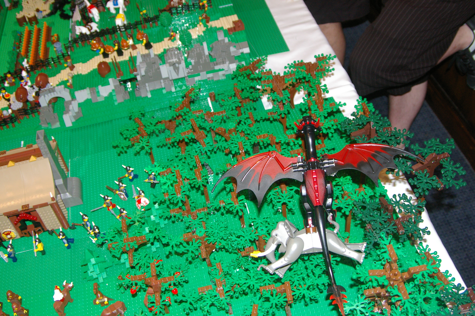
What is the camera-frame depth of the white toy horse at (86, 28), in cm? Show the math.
Edges: (75, 31), (97, 26)
Physical size across the line of sight ≈ 7.1 cm
Apparent size = √((97 - 75)² + (31 - 26)²) = 23 px
Focal length ≈ 550 px
Distance from the camera = focal length × physical size / apparent size = 550 × 7.1 / 23 = 169.8 cm
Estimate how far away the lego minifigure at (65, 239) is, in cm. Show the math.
Edges: (59, 228), (73, 242)
Physical size across the line of sight ≈ 4.2 cm
Apparent size = √((73 - 59)² + (242 - 228)²) = 20 px
Distance from the camera = focal length × physical size / apparent size = 550 × 4.2 / 20 = 115.5 cm
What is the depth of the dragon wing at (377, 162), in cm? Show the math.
Edges: (323, 156), (420, 159)
Physical size across the line of sight ≈ 15.0 cm
Apparent size = √((420 - 323)² + (159 - 156)²) = 97 px
Distance from the camera = focal length × physical size / apparent size = 550 × 15.0 / 97 = 85.1 cm
